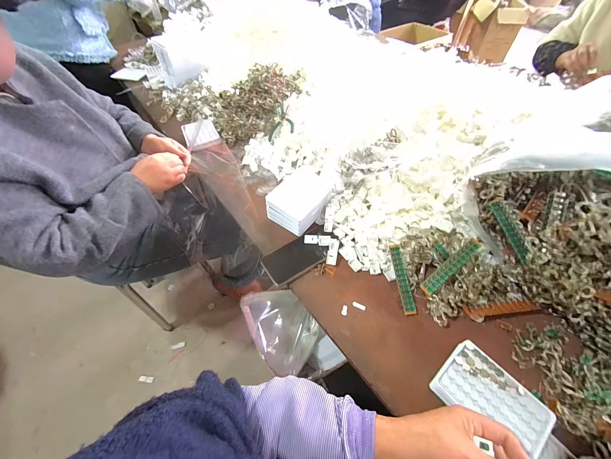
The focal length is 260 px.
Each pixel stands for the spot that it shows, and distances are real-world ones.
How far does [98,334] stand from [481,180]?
149.9 centimetres

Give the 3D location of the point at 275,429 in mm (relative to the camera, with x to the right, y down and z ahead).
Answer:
(-36, 237, 304)

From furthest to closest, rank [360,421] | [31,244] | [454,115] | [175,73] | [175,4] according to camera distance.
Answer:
1. [175,4]
2. [175,73]
3. [454,115]
4. [31,244]
5. [360,421]

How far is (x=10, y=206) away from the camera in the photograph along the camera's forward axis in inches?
17.26

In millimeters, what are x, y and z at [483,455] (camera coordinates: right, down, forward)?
(186, 236, 269)

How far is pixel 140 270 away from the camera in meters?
0.72

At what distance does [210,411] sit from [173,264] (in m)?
0.59

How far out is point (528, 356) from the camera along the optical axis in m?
0.42

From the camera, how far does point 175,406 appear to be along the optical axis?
258mm

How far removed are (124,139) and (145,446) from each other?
0.71m

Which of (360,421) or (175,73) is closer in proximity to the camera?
(360,421)

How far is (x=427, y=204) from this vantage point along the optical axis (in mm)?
530

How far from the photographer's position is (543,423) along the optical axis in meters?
0.35

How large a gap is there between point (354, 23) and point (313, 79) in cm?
63.8

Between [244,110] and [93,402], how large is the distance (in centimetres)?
127.9

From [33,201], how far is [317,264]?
0.54 meters

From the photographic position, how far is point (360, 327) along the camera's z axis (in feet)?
1.50

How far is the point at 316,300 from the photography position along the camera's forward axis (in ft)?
1.59

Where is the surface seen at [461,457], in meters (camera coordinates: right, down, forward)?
(0.158, 0.231, 0.260)

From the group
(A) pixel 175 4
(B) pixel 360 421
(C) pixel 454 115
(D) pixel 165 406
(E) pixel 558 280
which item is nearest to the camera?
(D) pixel 165 406

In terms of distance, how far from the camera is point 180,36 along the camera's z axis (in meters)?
1.14

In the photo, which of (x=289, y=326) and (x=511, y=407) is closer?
(x=511, y=407)
